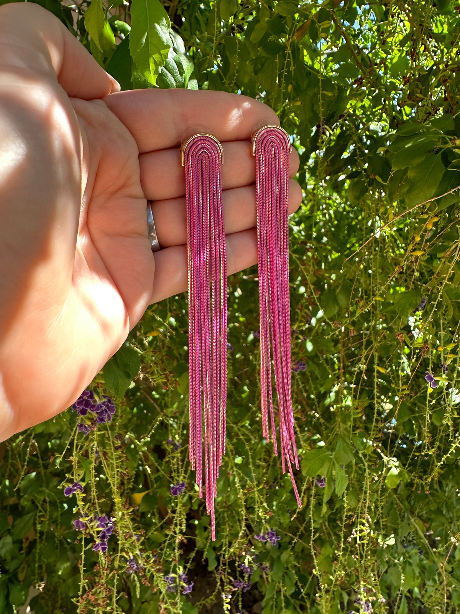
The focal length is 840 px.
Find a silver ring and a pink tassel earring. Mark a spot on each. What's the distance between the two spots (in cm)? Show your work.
Silver ring: pixel (152, 230), depth: about 33.9 cm
Pink tassel earring: pixel (205, 311), depth: about 32.9 cm
Difference across the image: about 4.0 cm
Depth difference = 33.9 - 32.9 = 1.0 cm
Total distance = sqrt(difference across the image^2 + depth difference^2) = sqrt(4.0^2 + 1.0^2) = 4.1 cm
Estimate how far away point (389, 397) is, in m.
0.43
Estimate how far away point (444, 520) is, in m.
0.44
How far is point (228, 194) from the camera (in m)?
0.34
